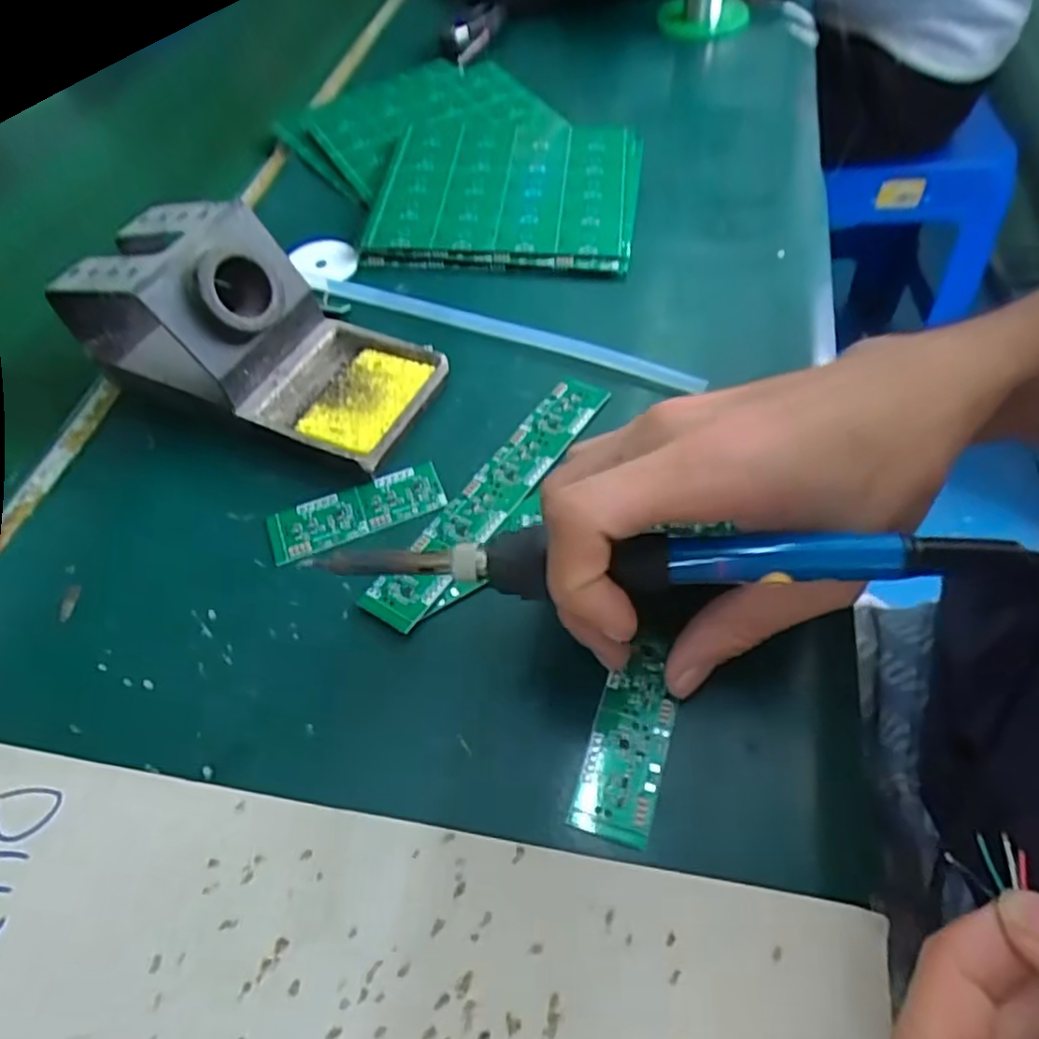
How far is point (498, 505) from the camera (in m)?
0.29
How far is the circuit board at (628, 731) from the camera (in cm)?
23.5
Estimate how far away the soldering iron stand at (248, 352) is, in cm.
30.8
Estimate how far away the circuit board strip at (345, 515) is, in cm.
29.2
